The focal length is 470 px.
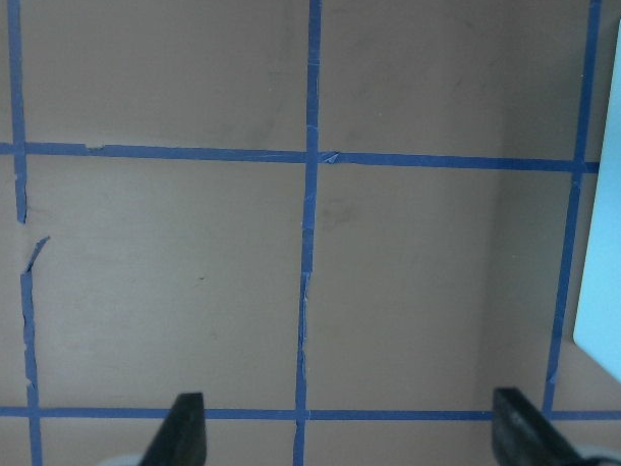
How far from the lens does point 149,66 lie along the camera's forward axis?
38.8 centimetres

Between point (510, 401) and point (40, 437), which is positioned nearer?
point (510, 401)

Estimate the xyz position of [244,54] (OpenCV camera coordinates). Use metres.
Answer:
(-0.054, -0.147, 0.389)

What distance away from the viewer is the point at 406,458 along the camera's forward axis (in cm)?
46.3

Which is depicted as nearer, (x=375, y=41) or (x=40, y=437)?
(x=375, y=41)

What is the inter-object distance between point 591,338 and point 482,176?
0.556ft

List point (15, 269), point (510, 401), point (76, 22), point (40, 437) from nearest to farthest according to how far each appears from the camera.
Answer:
point (510, 401) → point (76, 22) → point (15, 269) → point (40, 437)

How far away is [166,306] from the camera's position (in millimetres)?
425

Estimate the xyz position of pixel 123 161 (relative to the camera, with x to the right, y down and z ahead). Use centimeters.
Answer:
(-15.8, -6.0, 40.1)

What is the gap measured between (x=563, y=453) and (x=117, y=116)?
0.389 metres

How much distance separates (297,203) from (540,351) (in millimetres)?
269

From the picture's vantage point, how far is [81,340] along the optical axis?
0.428 meters

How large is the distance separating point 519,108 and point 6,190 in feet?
1.459

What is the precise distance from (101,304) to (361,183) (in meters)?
0.255

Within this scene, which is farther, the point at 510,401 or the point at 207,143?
the point at 207,143

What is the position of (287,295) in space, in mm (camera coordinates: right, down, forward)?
(-21, 56, 428)

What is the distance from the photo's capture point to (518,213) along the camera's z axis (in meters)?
0.424

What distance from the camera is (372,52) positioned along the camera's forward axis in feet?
1.290

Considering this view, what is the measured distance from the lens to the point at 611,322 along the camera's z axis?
1.272 ft

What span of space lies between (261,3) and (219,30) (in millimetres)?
40

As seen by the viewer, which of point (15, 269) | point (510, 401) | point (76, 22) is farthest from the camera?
point (15, 269)

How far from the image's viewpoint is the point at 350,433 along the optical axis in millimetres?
456

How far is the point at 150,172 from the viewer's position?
403mm
